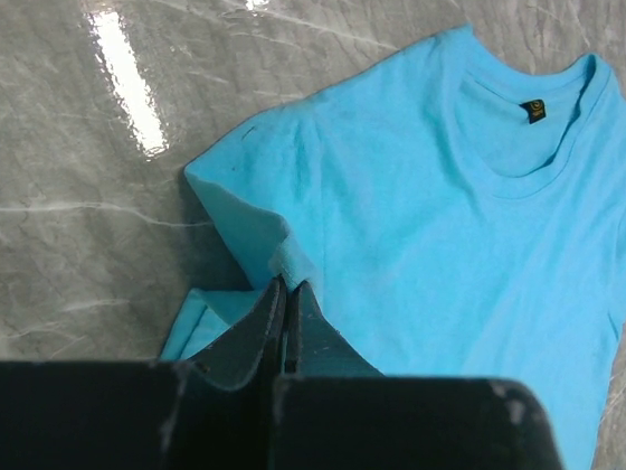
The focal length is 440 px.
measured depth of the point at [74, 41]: 173 mm
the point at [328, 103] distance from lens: 235 mm
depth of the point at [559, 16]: 326 mm
